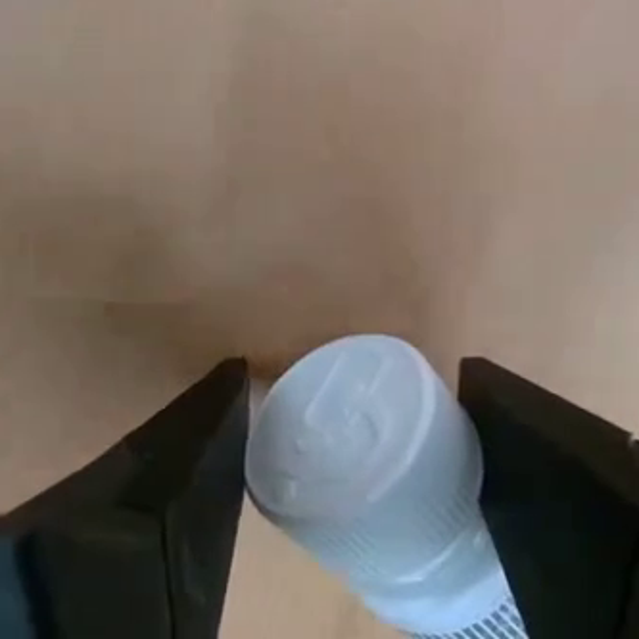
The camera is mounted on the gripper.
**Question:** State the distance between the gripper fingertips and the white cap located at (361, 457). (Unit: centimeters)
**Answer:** 2.5 centimeters

